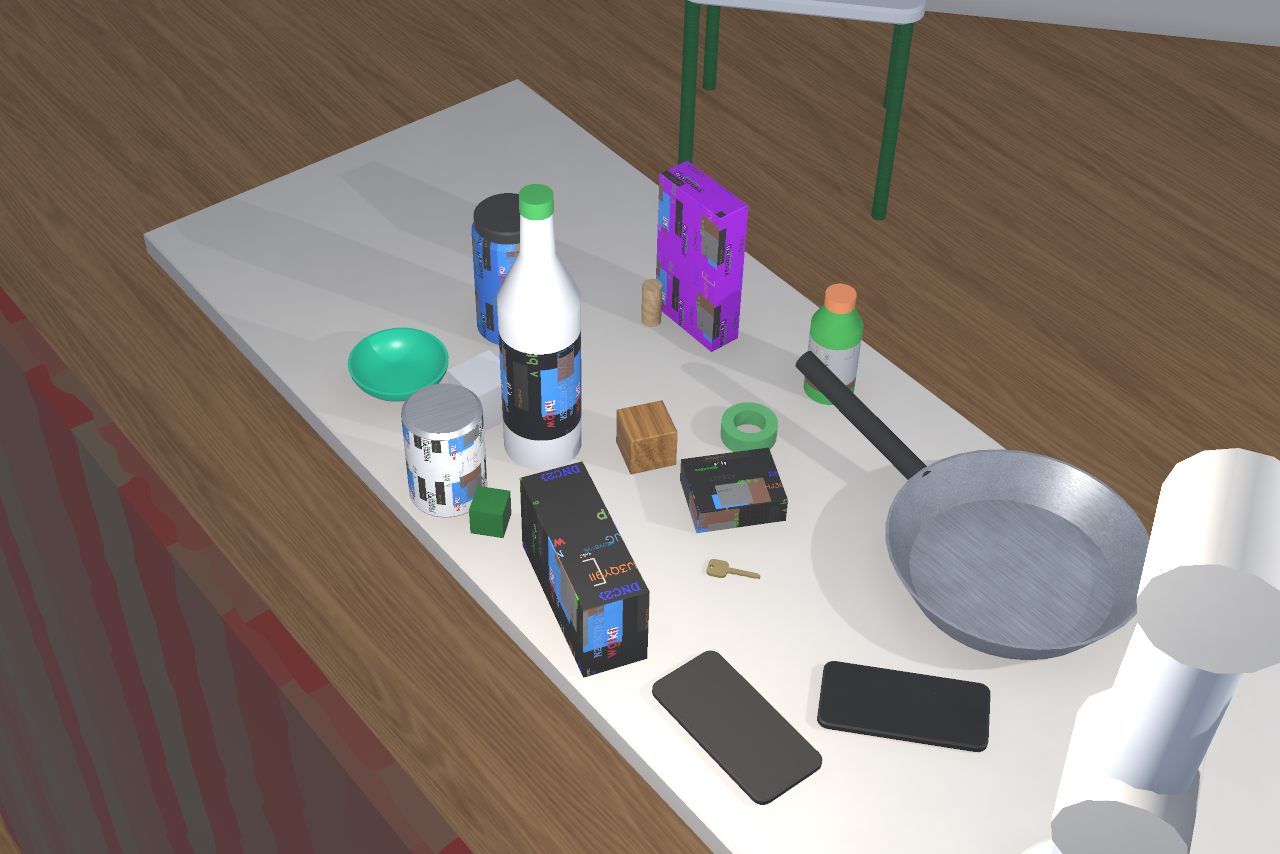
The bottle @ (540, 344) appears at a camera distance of 1.57 m.
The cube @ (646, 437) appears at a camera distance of 1.66 m.
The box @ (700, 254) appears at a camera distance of 1.75 m.
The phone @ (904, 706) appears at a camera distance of 1.48 m.
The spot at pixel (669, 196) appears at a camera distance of 1.75 m.
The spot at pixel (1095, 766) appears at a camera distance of 1.18 m.
